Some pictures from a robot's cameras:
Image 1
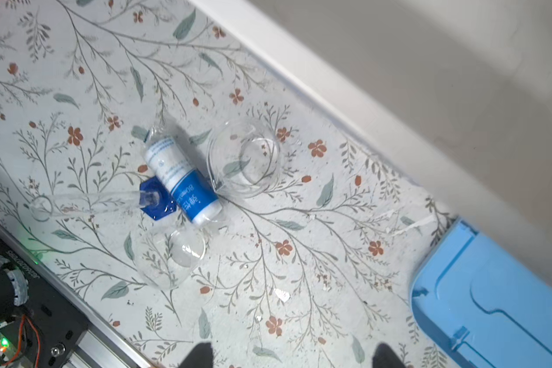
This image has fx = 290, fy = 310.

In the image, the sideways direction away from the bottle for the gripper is right.
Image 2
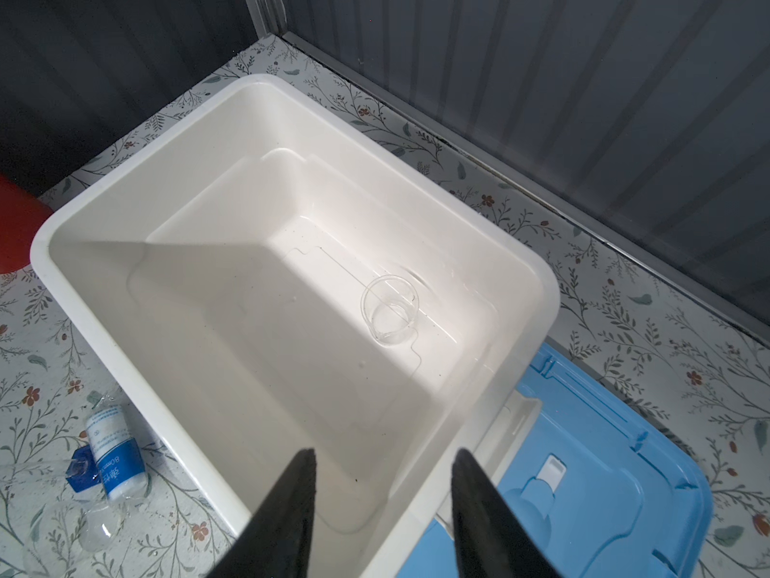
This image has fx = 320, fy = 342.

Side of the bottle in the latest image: left.
